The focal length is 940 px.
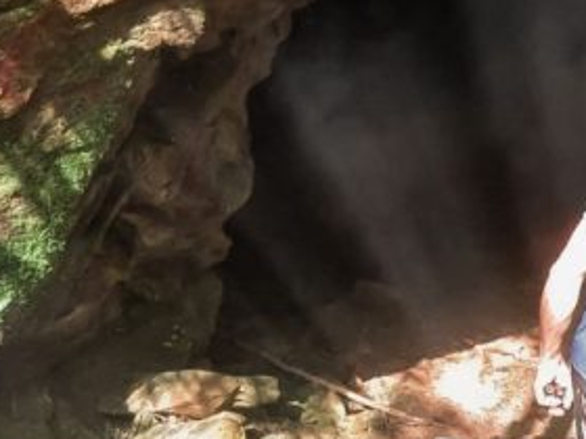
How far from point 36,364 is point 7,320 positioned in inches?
24.1

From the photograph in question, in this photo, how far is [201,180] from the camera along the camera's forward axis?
548 cm

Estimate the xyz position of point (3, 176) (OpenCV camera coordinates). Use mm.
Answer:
(-1258, -186, 4033)

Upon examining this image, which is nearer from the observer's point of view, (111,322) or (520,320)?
(111,322)

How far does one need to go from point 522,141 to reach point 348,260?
2.16 m

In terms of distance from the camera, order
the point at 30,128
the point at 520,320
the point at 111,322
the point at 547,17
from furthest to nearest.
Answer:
the point at 547,17, the point at 520,320, the point at 111,322, the point at 30,128

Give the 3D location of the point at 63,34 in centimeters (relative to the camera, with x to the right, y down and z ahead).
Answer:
(-95, -77, 386)

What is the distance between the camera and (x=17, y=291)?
4.28 metres

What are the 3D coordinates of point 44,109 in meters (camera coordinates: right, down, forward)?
(-1.08, -0.48, 4.04)

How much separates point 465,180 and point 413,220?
0.69 meters

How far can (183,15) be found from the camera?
4.11 metres

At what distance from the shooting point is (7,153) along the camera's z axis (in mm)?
4010

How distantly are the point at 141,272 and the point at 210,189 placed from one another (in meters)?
0.64

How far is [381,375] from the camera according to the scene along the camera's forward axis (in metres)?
6.34

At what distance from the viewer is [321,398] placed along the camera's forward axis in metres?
5.70

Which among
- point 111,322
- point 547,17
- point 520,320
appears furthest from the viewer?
point 547,17

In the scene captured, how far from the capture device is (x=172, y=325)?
5.67 m

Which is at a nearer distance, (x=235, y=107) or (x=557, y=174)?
(x=235, y=107)

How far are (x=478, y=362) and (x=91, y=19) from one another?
3.78 meters

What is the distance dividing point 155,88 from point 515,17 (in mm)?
4614

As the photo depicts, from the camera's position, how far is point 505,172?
8851 mm

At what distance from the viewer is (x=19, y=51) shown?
12.4ft

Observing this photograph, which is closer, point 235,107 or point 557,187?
point 235,107
